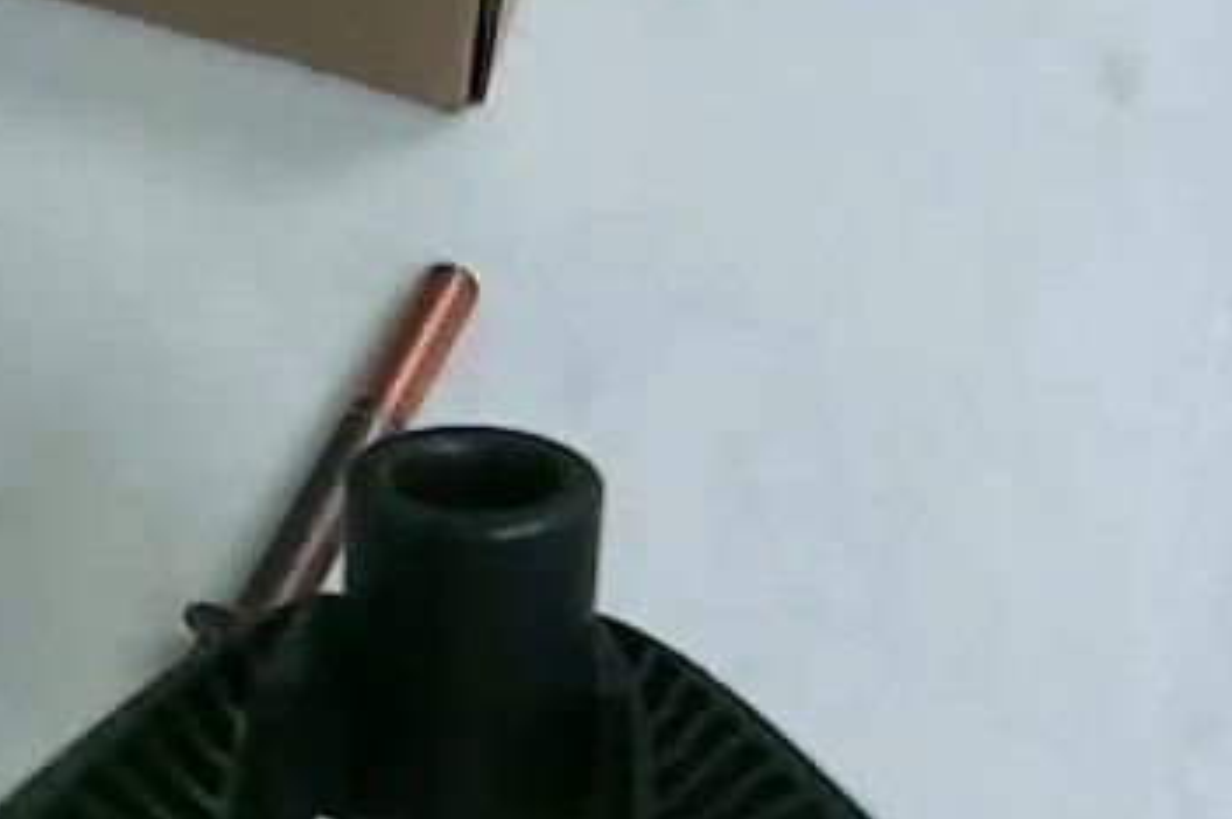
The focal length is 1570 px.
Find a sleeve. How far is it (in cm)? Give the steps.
Location: (470, 677)
Edges: (349, 683), (597, 692)
Span in pixels = √((597 - 349)² + (692 - 683)²) = 248 px
Actual span ≈ 2.0 cm
Depth = focal length · actual span / span in pixels = 1570 · 2.0 / 248 = 12.7 cm
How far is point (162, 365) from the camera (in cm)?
24.3
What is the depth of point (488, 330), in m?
0.250
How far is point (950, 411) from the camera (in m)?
0.251
